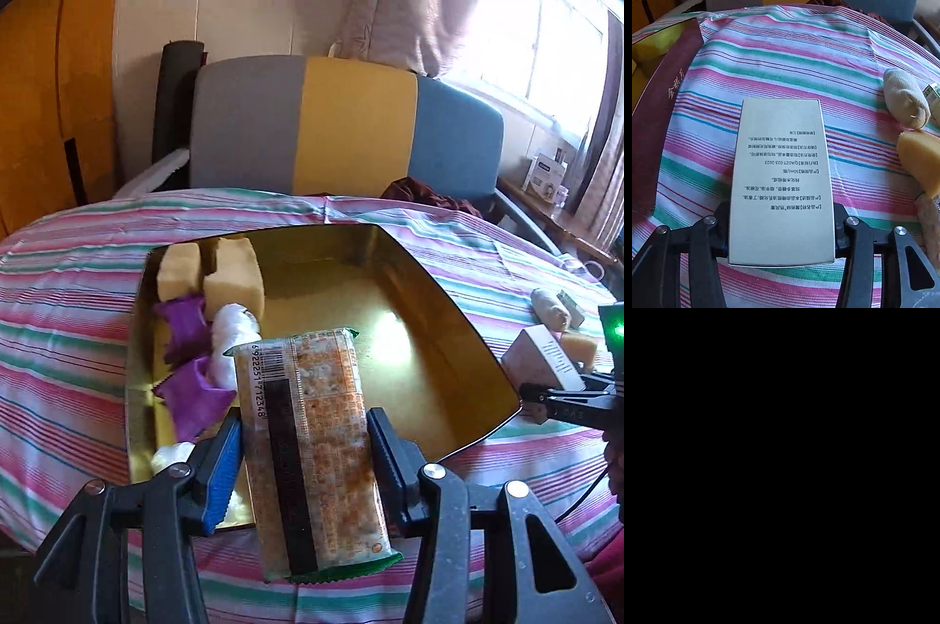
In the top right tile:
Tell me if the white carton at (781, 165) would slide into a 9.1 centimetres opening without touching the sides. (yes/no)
yes

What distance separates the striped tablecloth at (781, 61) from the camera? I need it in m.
0.200 metres

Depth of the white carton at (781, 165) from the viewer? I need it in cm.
8.4 centimetres

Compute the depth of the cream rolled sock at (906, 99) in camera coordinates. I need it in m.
0.132 metres

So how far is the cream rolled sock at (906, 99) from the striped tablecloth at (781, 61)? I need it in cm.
15.6 centimetres

